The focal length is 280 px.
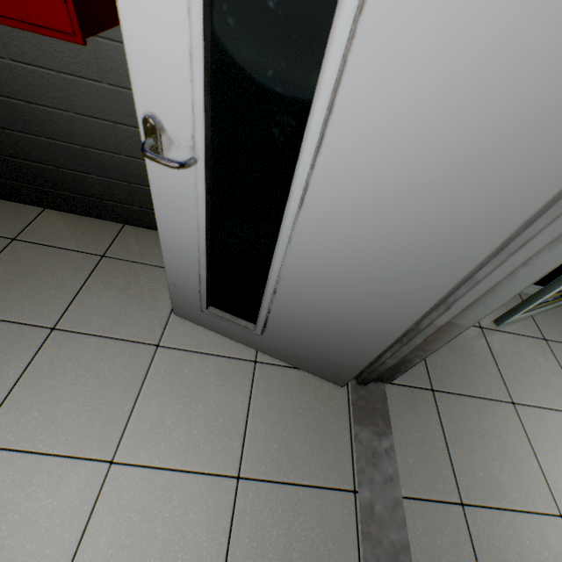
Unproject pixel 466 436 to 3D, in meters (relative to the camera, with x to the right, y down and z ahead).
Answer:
(0.95, 0.80, 1.44)

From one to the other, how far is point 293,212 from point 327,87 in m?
0.31

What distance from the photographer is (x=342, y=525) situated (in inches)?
44.1

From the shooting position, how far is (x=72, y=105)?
1.33 m

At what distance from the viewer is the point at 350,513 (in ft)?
3.77

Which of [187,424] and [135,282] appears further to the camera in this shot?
[135,282]

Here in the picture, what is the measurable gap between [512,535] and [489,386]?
69cm

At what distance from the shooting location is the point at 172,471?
1.12 metres

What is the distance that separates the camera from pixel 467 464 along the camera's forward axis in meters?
1.36

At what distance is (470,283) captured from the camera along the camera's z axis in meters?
0.85

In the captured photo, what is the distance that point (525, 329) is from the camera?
6.59ft

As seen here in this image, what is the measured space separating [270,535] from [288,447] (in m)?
0.30

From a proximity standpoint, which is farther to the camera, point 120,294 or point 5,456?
point 120,294

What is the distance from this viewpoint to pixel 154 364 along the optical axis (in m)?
1.36

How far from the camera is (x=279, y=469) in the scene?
1196 millimetres

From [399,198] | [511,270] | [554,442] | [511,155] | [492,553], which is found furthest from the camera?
[554,442]

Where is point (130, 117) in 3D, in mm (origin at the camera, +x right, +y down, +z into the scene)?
(-725, -788, 1353)

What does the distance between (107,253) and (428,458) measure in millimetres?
2063

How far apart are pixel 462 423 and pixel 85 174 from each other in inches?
98.0

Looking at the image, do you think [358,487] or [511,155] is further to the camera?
[358,487]

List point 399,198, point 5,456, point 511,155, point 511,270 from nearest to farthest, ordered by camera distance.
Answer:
1. point 511,155
2. point 399,198
3. point 511,270
4. point 5,456

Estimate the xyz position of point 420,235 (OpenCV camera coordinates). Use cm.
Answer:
(36, -12, 72)

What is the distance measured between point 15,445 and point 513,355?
2.66m
